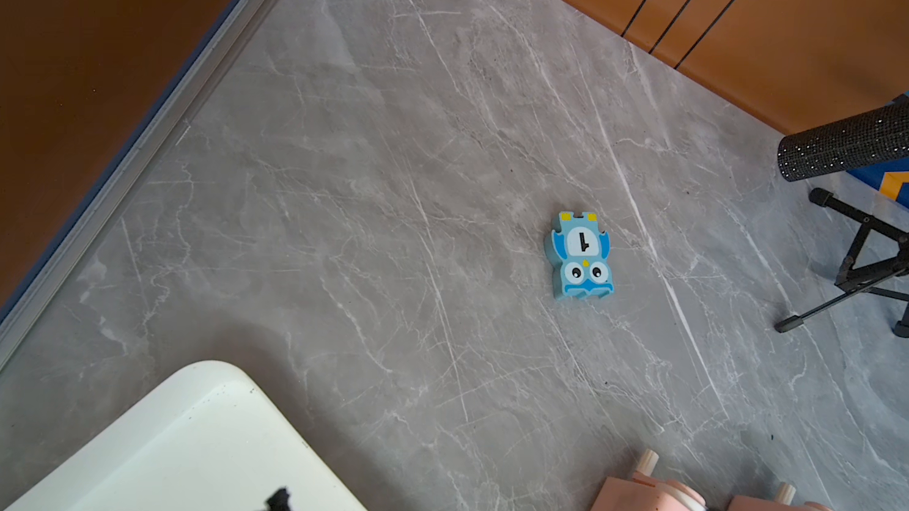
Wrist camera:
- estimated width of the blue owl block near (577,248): 5 centimeters
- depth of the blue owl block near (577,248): 35 centimeters
